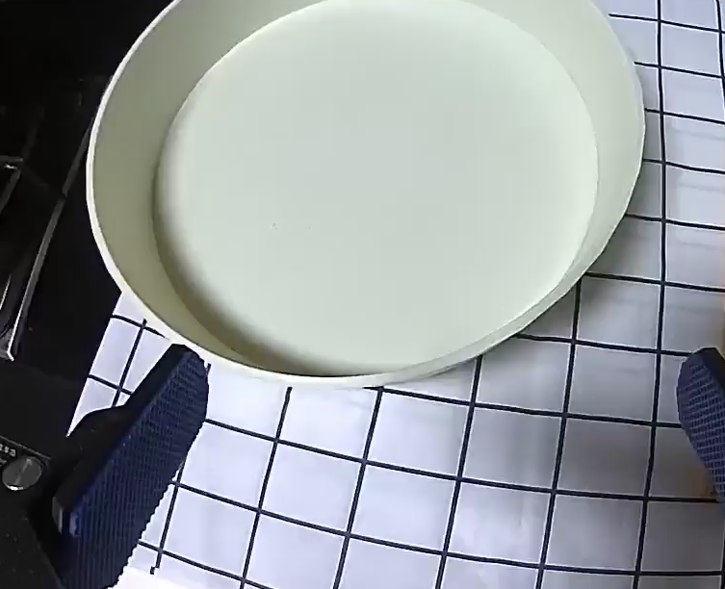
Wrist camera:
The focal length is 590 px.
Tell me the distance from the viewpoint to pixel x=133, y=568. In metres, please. about 0.286 m
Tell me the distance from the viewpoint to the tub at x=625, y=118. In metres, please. about 0.257 m
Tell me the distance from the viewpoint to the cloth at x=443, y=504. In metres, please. about 0.277 m
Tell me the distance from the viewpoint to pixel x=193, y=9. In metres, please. about 0.332 m
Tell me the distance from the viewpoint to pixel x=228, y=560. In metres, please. about 0.280 m
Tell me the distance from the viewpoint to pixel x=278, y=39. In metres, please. about 0.367 m
